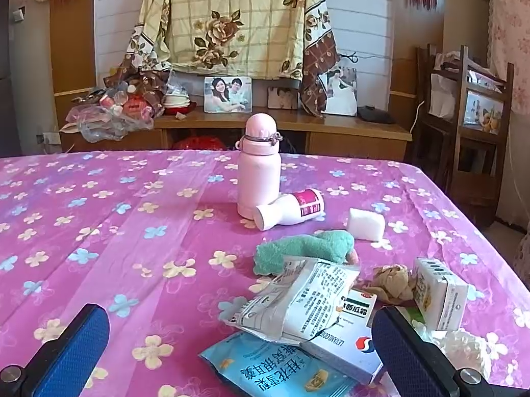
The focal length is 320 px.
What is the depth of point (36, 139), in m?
1.849
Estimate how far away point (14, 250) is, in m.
0.424
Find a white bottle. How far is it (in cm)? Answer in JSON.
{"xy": [291, 209], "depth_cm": 48.1}
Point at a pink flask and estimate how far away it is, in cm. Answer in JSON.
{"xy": [260, 162], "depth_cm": 46.9}
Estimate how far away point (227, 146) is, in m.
1.599
